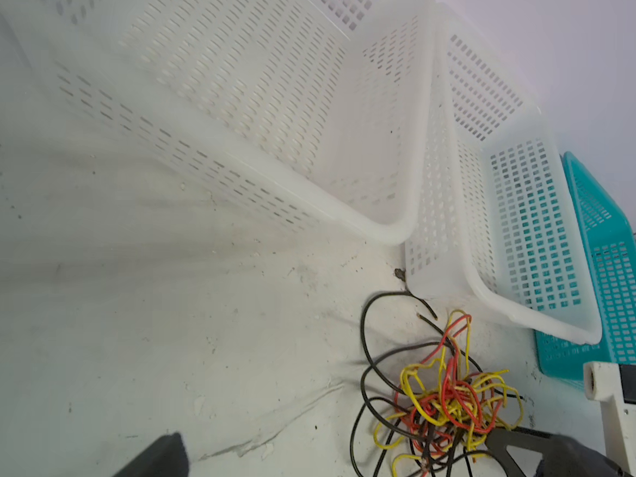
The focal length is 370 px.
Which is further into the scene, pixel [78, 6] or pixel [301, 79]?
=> pixel [301, 79]
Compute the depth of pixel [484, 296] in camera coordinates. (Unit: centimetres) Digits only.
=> 27.1
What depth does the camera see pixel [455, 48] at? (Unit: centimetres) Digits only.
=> 45.6
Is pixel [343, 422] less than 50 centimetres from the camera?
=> yes
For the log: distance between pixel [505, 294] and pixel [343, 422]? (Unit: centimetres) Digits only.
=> 30.5
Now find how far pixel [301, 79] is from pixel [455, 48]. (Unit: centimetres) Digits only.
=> 21.7
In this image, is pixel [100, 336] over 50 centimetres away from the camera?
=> no
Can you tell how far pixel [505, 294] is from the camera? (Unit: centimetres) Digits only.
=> 46.9
